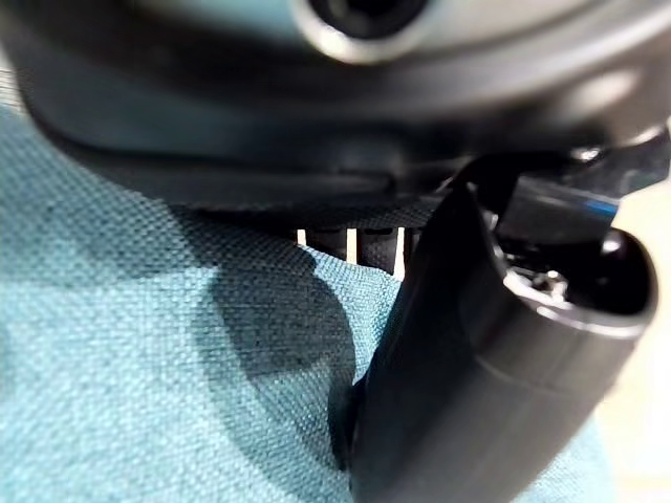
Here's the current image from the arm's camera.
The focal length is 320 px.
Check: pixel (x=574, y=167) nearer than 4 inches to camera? yep
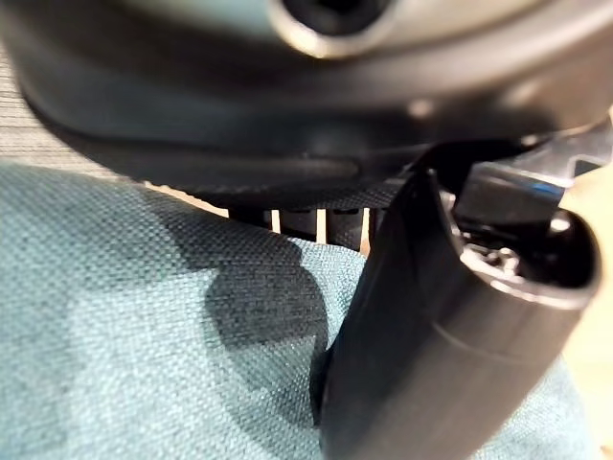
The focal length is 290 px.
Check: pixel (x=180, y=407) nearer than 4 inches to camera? yep
